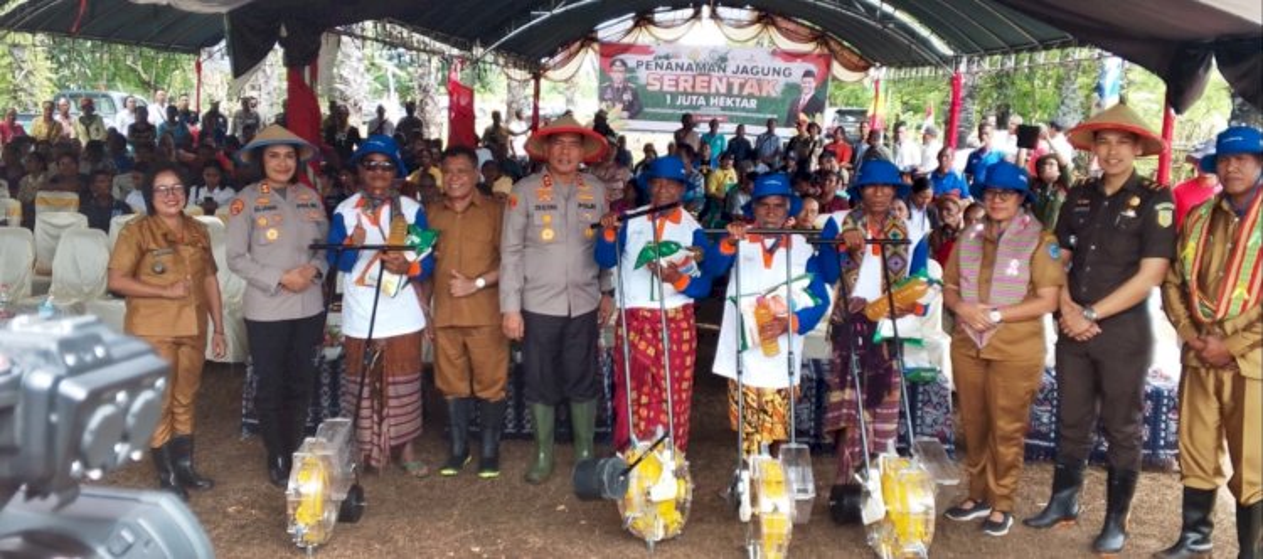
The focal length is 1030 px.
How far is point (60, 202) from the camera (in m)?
8.359
